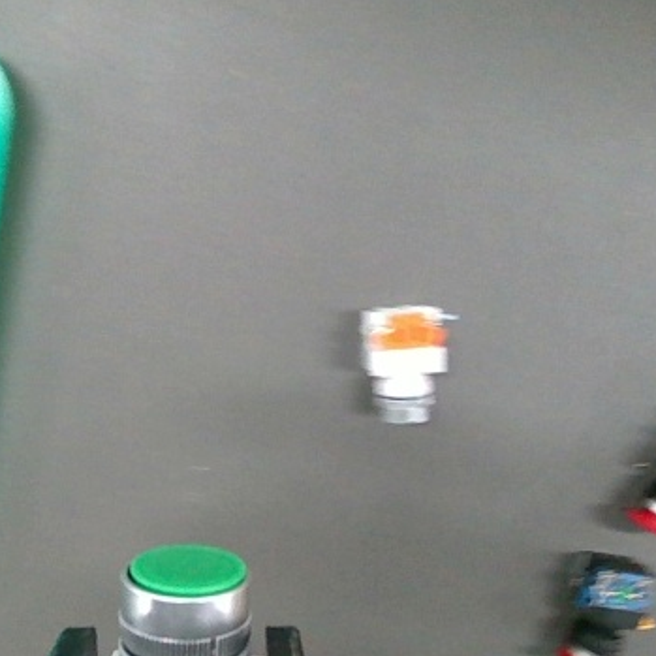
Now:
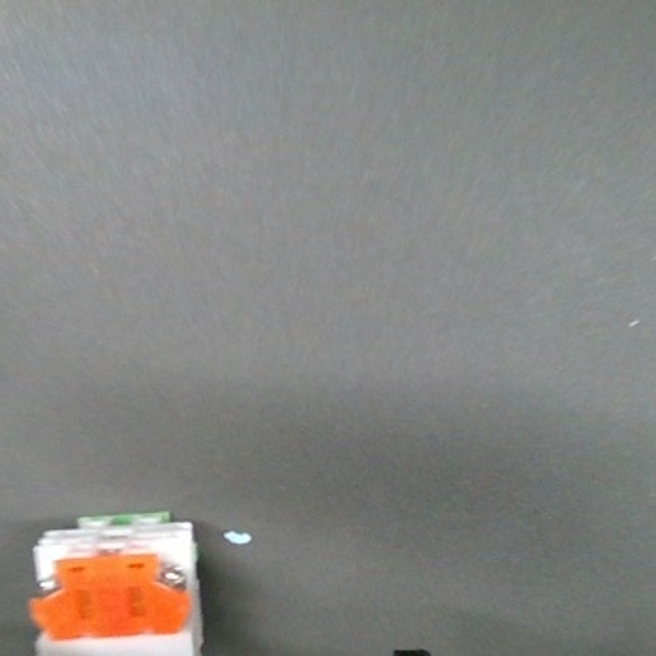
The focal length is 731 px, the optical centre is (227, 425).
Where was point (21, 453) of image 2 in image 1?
[351, 278]
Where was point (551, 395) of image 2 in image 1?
[593, 246]
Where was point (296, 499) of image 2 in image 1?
[475, 298]
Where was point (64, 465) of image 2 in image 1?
[370, 283]
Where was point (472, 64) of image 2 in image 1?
[563, 98]
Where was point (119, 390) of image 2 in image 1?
[398, 247]
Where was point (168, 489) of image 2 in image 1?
[417, 294]
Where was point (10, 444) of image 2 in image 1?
[346, 274]
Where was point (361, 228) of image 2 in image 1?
[511, 171]
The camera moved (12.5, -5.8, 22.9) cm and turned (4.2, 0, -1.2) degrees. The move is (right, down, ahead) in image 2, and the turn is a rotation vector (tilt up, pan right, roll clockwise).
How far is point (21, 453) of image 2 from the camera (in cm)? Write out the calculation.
In image 1: (351, 278)
Lens distortion: small
Without the rotation = (351, 278) rotated by (-4.2, 0, 1.2) degrees = (352, 336)
Disparity in x = 352 - 21 = 331 px
Pixels from centre = 352 - 227 = 125 px
Depth = (focal length * move right - pixels from centre * move ahead) / disparity = (731 * 12.5 - 125 * 22.9) / 331 = (9137.5 - 2862.5) / 331 = 6275 / 331 = 19.0 cm
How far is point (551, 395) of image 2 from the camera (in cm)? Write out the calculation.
In image 1: (593, 246)
Lens distortion: small
Without the rotation = (593, 246) rotated by (-4.2, 0, 1.2) degrees = (591, 309)
Disparity in y = 309 - 395 = -86 px
Pixels from centre = 309 - 425 = -116 px
Depth = (focal length * move down - pixels from centre * move ahead) / disparity = (731 * (-5.8) - (-116) * 22.9) / (-86) = (-4239.8 - (-2656.4)) / (-86) = -1583.4 / (-86) = 18.4 cm
